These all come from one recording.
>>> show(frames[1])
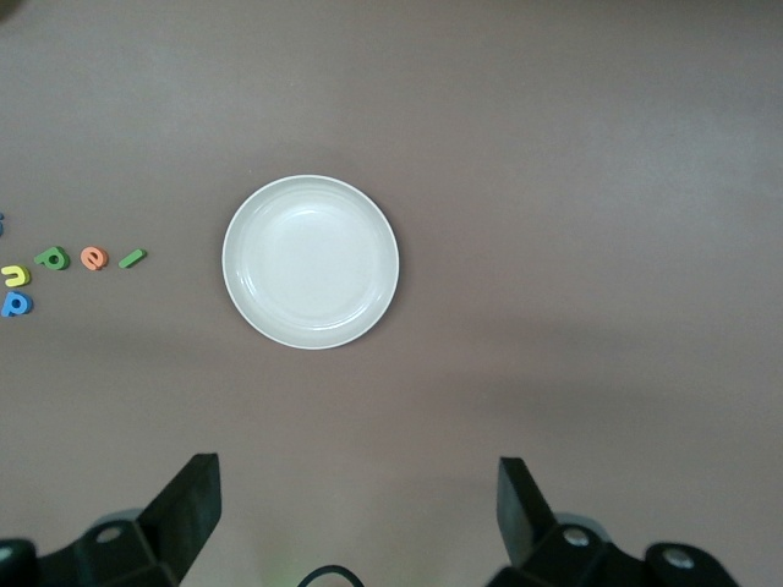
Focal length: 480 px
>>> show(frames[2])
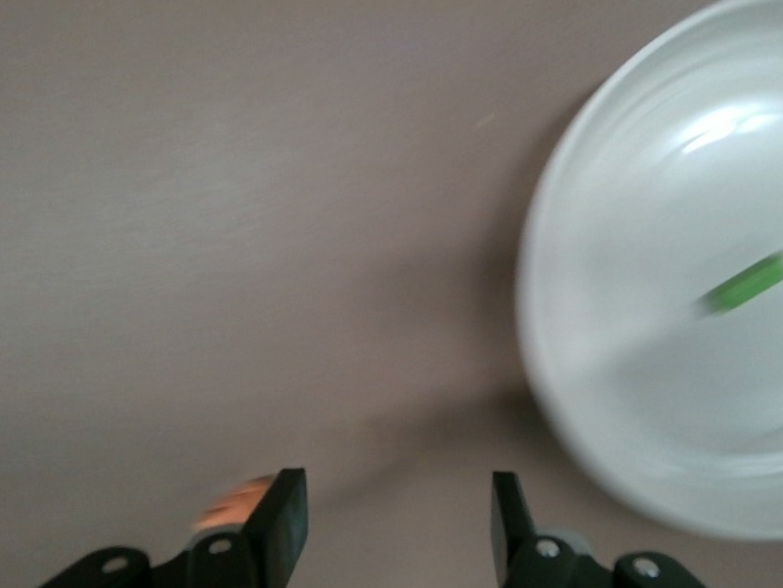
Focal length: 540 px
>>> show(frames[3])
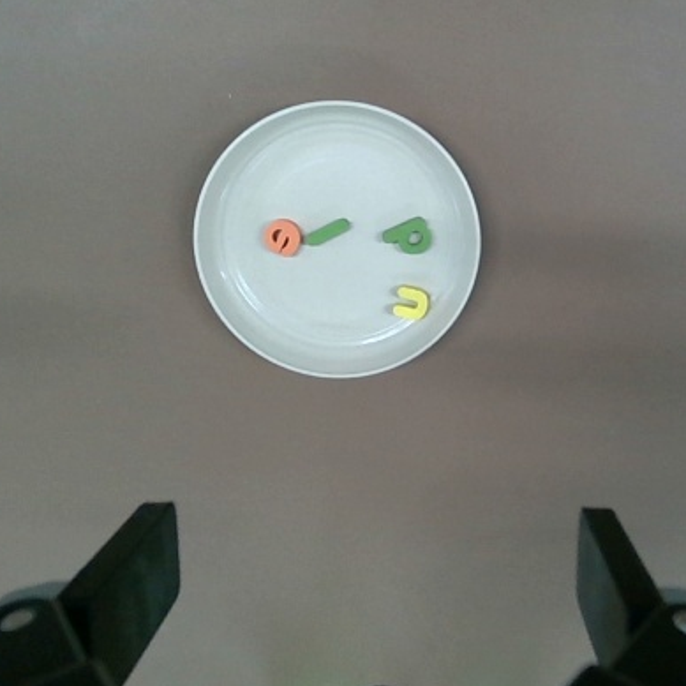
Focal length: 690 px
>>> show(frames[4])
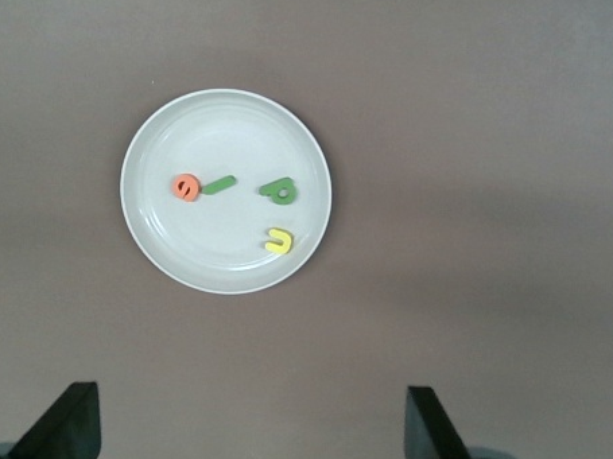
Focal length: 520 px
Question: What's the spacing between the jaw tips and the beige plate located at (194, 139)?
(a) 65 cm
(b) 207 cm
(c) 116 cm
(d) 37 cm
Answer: d

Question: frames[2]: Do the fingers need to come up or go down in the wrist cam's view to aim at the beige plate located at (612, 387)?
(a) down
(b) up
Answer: b

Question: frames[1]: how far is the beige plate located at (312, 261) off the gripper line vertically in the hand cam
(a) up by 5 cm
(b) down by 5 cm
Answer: a

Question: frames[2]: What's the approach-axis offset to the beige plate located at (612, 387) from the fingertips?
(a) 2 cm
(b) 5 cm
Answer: b

